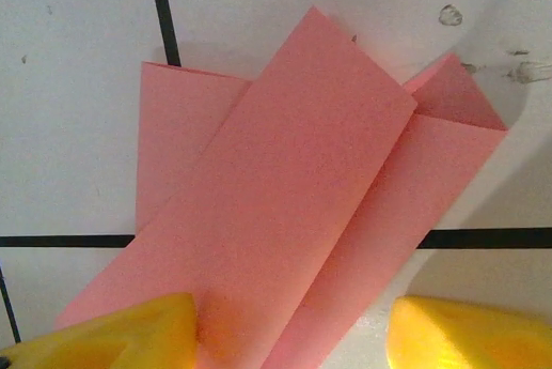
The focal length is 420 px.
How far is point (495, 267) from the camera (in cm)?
7.9
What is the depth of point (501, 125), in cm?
7.4
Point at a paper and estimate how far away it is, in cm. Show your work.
Location: (247, 232)
Edges: (190, 170), (317, 273)
Size in the image = √((317 - 190)² + (273 - 170)²) = 164 px
Actual size ≈ 3.8 cm
Distance = focal length · actual size / size in the image = 420 · 3.8 / 164 = 9.7 cm
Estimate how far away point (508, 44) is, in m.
0.071
